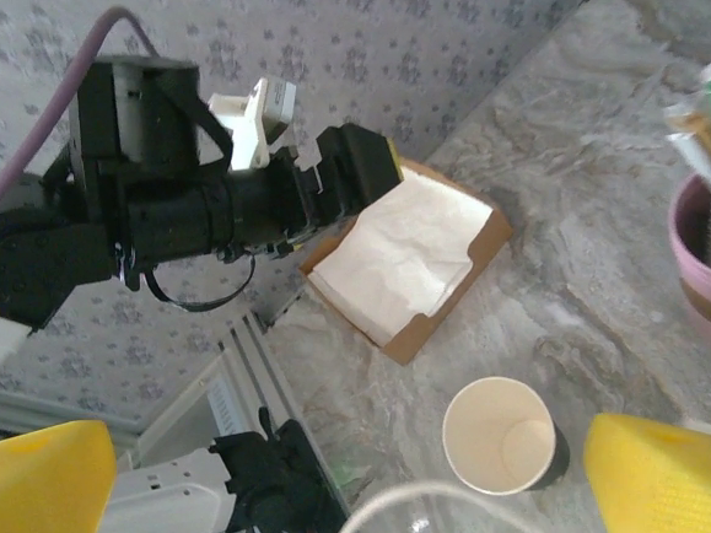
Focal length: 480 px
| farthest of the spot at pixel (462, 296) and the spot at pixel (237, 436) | The spot at pixel (462, 296). |
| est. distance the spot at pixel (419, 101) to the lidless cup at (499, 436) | 47 cm. |
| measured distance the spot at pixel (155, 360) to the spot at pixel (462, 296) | 48 cm. |
